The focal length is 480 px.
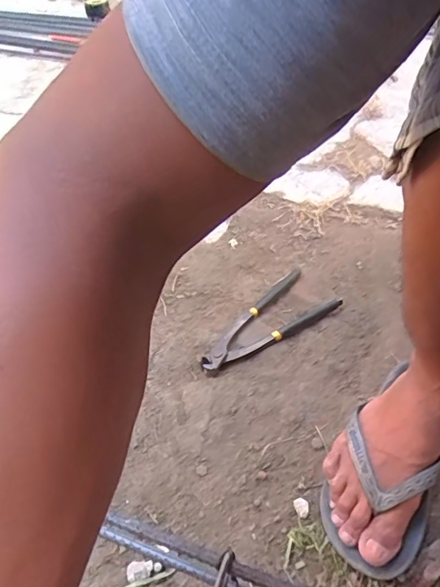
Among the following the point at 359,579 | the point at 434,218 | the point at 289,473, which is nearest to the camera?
the point at 434,218

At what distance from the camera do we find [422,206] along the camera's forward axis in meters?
0.28

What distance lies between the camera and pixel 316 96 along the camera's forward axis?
0.523 feet

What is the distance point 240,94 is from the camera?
15.0 centimetres

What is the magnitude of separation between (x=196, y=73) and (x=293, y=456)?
490mm

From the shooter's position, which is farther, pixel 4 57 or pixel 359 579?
pixel 4 57

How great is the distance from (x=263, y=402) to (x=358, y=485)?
150mm

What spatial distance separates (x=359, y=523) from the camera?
1.552ft

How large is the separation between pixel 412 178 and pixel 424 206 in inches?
0.72

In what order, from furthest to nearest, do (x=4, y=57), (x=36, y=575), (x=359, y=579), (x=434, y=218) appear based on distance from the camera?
(x=4, y=57)
(x=359, y=579)
(x=434, y=218)
(x=36, y=575)

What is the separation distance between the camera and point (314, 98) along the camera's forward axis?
159mm

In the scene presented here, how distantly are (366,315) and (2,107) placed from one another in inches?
35.79

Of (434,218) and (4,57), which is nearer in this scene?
(434,218)

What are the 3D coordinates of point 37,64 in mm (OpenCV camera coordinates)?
(-442, -550, 1166)

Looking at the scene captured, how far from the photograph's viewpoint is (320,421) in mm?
578

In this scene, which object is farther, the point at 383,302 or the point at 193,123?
the point at 383,302

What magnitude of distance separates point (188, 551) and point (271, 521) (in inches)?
8.84

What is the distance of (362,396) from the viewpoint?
59.5cm

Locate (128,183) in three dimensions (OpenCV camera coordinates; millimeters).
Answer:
(-30, -36, 156)

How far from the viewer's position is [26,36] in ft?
4.04

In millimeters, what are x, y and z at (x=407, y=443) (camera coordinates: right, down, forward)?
(190, 152, 483)

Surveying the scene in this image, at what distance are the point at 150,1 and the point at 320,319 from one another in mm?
548

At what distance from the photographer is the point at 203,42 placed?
0.15 metres
